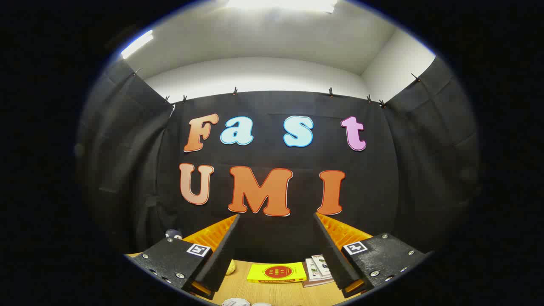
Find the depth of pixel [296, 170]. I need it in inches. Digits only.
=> 30.5
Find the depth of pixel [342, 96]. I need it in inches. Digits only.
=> 36.6
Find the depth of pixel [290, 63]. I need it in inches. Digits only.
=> 70.9
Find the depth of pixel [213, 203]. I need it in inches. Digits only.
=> 29.4
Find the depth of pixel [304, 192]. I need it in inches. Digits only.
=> 29.0
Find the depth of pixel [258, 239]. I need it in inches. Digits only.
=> 26.2
